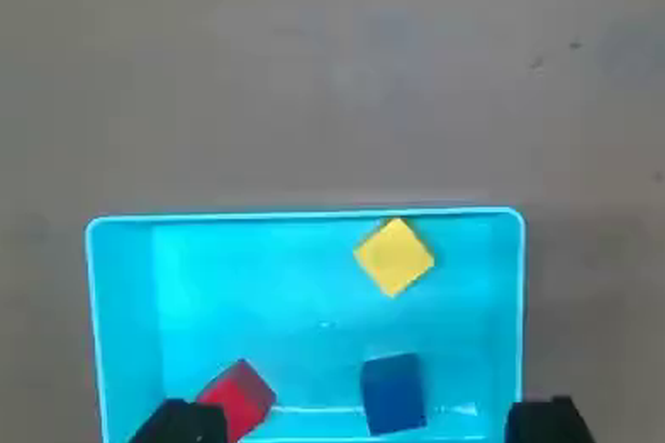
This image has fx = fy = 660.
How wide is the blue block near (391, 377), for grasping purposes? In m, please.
0.048 metres

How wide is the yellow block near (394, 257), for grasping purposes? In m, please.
0.050 metres

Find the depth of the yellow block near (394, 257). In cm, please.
52.7 centimetres

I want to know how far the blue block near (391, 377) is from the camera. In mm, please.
549 millimetres

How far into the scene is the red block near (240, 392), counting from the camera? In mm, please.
545 millimetres

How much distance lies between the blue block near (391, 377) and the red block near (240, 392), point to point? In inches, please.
5.0 inches

